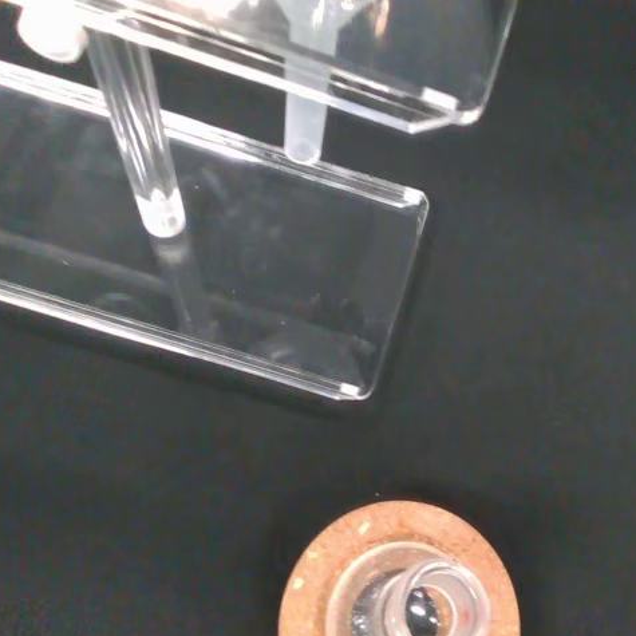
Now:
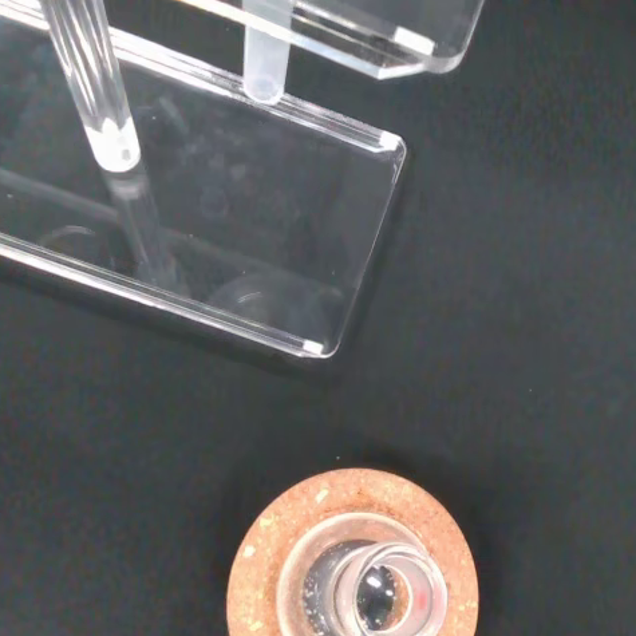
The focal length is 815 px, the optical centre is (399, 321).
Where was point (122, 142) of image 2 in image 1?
[169, 210]
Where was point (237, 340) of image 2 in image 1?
[278, 387]
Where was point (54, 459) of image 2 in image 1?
[112, 505]
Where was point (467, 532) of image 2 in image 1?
[505, 558]
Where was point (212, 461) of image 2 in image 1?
[258, 501]
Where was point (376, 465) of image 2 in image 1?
[415, 497]
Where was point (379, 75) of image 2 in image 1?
[410, 130]
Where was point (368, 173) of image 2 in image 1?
[394, 227]
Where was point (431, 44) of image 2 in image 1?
[454, 101]
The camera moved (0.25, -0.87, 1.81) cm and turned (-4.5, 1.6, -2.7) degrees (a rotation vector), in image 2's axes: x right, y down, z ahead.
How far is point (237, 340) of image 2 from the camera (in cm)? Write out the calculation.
Same point in image 1: (278, 387)
Lens distortion: small
Corrected for the turn = (278, 387) rotated by (4.5, -1.6, 2.7) degrees = (254, 317)
Shift in y = 317 − 340 = -23 px
Pixels from centre = 317 − 321 = -4 px
Depth = (focal length × move down − pixels from centre × move ahead) / shift = (815 × (-0.87) − (-4) × 1.81) / (-23) = (-709.05 − (-7.24)) / (-23) = -701.81 / (-23) = 30.5 cm
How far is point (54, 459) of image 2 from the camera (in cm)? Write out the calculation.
Same point in image 1: (112, 505)
Lens distortion: small
Corrected for the turn = (112, 505) rotated by (4.5, -1.6, 2.7) degrees = (83, 426)
Shift in y = 426 − 459 = -33 px
Pixels from centre = 426 − 321 = 105 px
Depth = (focal length × move down − pixels from centre × move ahead) / shift = (815 × (-0.87) − 105 × 1.81) / (-33) = (-709.05 − 190.05) / (-33) = -899.1 / (-33) = 27.2 cm
